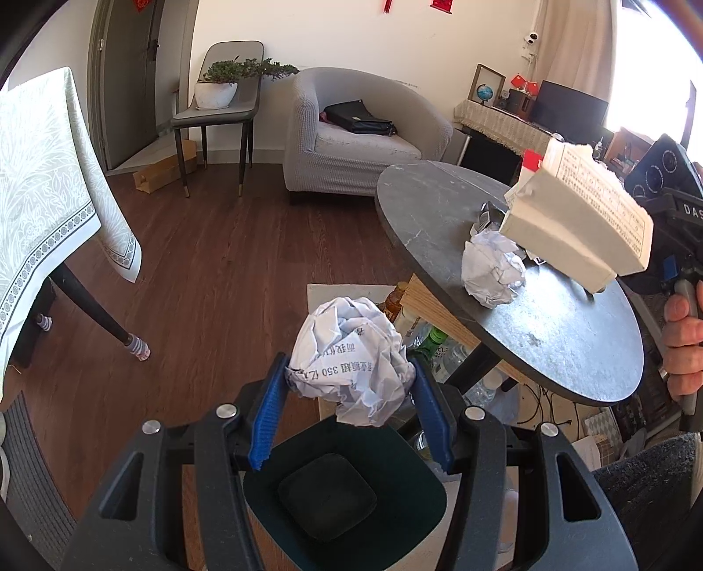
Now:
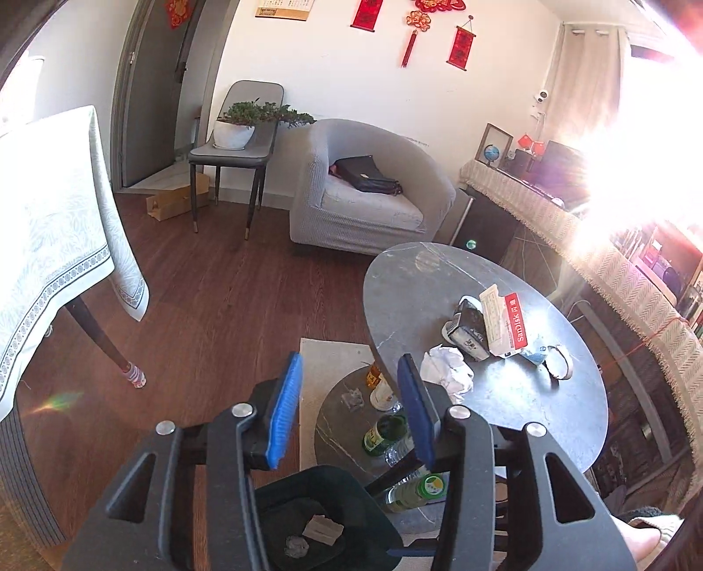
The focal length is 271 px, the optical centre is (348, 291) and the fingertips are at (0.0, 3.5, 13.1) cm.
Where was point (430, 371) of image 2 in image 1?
[477, 261]
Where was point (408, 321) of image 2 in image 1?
[432, 224]
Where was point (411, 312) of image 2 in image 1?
[433, 216]
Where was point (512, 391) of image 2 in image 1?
[553, 298]
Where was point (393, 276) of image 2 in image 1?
[407, 185]
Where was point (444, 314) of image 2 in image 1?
[468, 219]
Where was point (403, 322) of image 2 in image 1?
[427, 224]
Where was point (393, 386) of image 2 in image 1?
[424, 297]
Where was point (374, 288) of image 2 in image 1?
[388, 194]
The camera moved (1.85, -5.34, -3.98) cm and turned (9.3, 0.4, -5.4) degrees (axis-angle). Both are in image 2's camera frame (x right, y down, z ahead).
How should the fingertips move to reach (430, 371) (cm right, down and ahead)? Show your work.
In image 1: (477, 261)
Lens distortion: too large to triangulate
Estimated depth ≈ 21.3 cm
Right of the camera ≈ 6.8 cm
Down from the camera ≈ 6.8 cm
From the fingertips = (right, down, depth) - fingertips = (6.8, 6.8, 21.3) - (0.0, 3.5, 13.1) = (6.8, 3.3, 8.2) cm
Would the fingertips close on that exact spot? no
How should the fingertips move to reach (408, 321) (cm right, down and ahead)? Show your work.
In image 1: (432, 224)
Lens distortion: too large to triangulate
Estimated depth ≈ 31.0 cm
Right of the camera ≈ 7.0 cm
Down from the camera ≈ 3.5 cm
From the fingertips = (right, down, depth) - fingertips = (7.0, 3.5, 31.0) - (0.0, 3.5, 13.1) = (7.0, 0.0, 17.9) cm
Would the fingertips close on that exact spot? no
